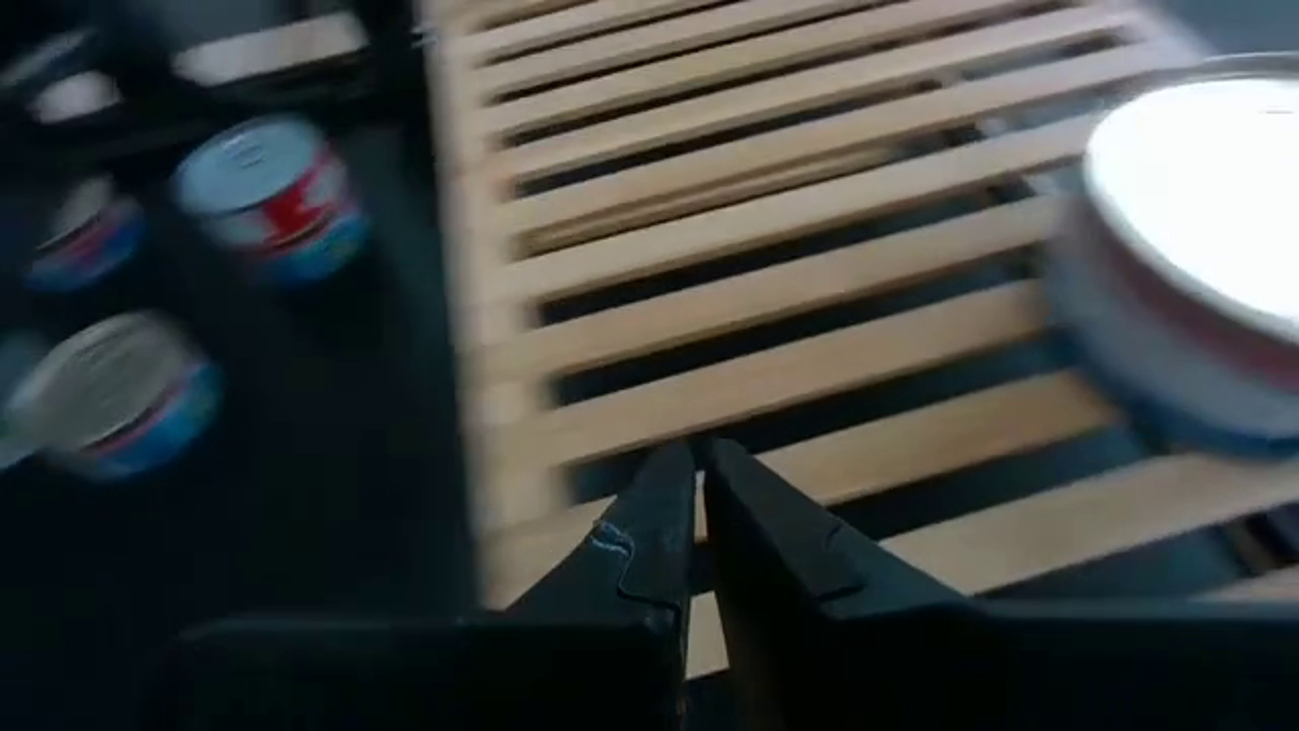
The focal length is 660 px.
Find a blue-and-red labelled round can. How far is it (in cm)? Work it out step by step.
Pixel: (264, 189)
Edge pixels: (217, 136), (343, 262)
Size in the image = sqrt((343 - 217)**2 + (262 - 136)**2) = 178 px
Actual size ~ 10.7 cm
Distance = focal length * actual size / size in the image = 660 * 10.7 / 178 = 39.7 cm
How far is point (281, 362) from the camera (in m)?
0.406
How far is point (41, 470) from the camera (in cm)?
38.0
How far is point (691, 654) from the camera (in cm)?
13.0
